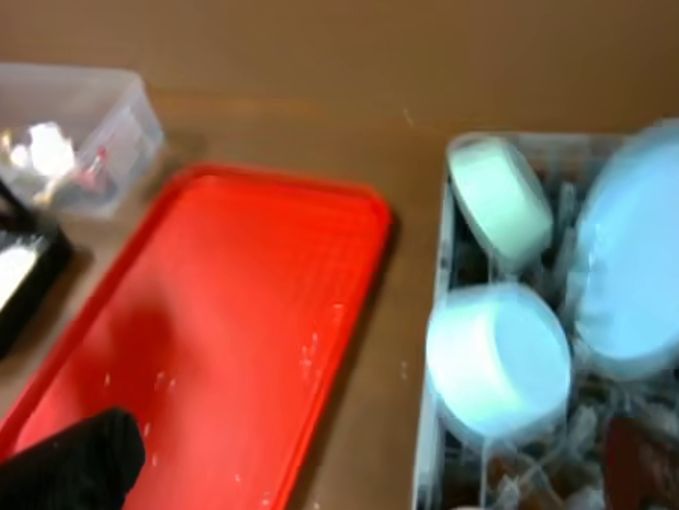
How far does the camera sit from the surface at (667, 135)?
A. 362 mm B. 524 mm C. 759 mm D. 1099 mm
A

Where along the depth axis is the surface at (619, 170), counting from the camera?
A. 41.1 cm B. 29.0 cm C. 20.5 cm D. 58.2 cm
A

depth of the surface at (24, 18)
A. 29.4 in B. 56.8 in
A

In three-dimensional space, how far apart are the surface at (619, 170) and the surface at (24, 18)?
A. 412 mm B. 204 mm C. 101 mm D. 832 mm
D

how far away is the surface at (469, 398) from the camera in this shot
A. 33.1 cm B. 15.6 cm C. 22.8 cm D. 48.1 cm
A

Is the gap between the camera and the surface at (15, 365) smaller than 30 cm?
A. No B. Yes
A

